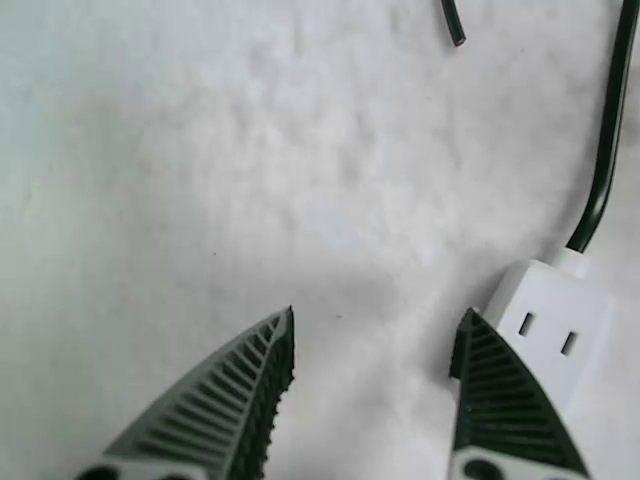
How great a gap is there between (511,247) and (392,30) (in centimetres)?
8.4

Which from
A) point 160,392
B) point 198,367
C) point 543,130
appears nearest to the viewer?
point 198,367

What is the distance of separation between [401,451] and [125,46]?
180 mm

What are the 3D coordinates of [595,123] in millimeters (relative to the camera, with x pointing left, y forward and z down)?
(-87, 143, -37)

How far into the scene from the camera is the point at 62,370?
0.175 metres

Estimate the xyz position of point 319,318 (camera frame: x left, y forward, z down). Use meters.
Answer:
(0.001, 0.157, 0.027)

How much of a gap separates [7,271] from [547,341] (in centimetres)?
20.1

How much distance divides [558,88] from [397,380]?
10.8cm

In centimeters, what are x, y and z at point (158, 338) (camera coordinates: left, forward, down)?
(6.0, 16.8, 3.6)

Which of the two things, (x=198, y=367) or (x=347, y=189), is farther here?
(x=347, y=189)

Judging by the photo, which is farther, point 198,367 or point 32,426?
point 32,426

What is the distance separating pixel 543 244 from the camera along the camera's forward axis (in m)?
0.145

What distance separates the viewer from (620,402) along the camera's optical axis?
138mm

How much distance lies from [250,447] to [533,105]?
13.2 centimetres

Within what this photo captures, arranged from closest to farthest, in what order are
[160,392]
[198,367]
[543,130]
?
[198,367], [543,130], [160,392]

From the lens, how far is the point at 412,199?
0.153m

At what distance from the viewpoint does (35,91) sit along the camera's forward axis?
0.183 metres

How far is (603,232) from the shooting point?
141mm

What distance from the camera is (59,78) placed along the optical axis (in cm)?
18.1

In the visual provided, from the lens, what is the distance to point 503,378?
0.091m

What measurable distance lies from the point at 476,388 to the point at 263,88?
12.5cm

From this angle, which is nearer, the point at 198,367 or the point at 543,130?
the point at 198,367

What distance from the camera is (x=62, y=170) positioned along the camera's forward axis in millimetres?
179
